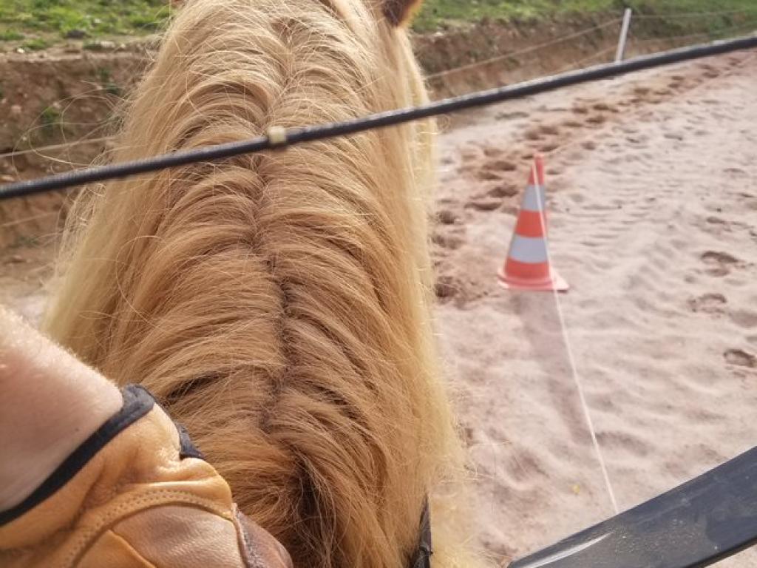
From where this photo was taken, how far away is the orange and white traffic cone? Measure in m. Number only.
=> 3.67
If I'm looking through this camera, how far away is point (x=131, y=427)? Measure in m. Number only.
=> 1.67
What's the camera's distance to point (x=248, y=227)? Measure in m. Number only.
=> 2.03
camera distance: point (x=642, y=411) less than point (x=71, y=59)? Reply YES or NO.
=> YES
